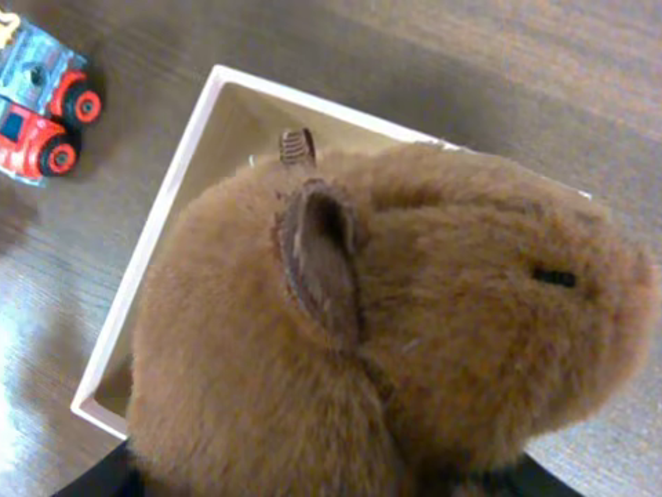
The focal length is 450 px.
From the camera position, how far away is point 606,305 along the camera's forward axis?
0.064 metres

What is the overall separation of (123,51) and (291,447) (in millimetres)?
373

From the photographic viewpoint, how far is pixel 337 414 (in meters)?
0.063

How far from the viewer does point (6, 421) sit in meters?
0.332

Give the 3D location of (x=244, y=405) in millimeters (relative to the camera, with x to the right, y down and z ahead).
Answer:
(-13, 23, 64)

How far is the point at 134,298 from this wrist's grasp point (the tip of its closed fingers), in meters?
0.167

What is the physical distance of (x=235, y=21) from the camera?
0.337 metres

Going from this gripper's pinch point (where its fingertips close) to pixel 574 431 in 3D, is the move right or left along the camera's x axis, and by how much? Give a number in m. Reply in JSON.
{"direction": "right", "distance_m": 0.155}

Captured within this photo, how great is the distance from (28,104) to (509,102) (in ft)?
1.060

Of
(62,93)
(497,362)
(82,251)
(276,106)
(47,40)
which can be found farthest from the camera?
(82,251)

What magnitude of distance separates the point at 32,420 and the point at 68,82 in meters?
0.251

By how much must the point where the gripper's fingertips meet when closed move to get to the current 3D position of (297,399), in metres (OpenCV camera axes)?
(-0.002, -0.013, -0.031)

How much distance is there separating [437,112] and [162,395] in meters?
0.286

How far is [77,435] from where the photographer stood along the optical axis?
324 millimetres

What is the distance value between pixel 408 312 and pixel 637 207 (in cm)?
29.0

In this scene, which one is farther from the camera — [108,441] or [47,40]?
[108,441]

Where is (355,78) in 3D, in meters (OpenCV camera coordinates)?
(0.017, -0.122, 0.320)

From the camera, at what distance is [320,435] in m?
0.063

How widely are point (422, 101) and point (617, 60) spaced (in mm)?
128

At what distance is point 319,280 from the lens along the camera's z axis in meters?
0.063

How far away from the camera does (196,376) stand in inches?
2.62

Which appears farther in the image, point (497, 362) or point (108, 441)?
point (108, 441)

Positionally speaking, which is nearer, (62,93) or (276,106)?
(276,106)

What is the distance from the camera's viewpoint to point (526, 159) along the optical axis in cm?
29.9

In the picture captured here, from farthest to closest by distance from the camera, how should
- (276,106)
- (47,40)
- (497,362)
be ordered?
(47,40)
(276,106)
(497,362)

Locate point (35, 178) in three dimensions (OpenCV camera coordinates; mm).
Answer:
(-217, -51, 320)

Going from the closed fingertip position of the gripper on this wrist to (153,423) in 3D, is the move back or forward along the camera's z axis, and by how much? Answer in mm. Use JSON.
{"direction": "back", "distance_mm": 28}
